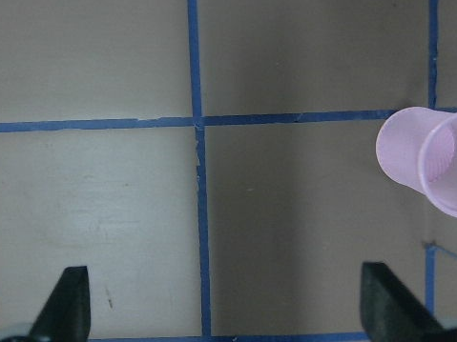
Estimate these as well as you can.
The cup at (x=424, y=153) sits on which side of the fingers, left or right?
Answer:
right
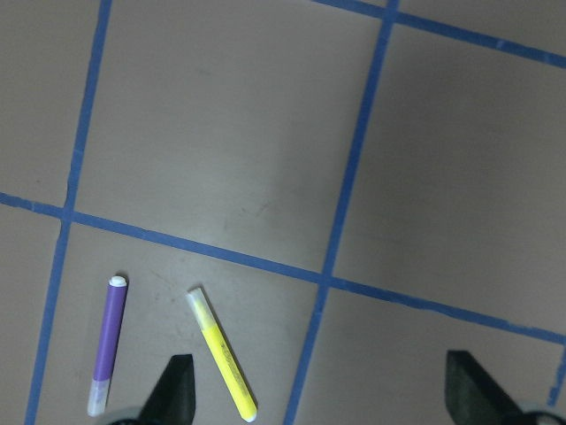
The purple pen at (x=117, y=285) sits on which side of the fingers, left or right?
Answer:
left
